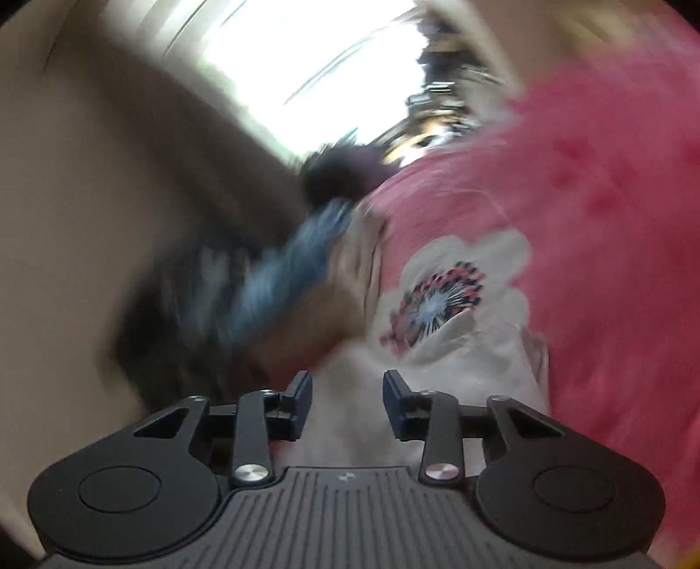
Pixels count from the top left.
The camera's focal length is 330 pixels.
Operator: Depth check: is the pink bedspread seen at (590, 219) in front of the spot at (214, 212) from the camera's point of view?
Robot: yes
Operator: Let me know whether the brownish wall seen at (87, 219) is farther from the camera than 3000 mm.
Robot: no
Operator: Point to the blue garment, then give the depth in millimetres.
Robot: (289, 272), 408 mm
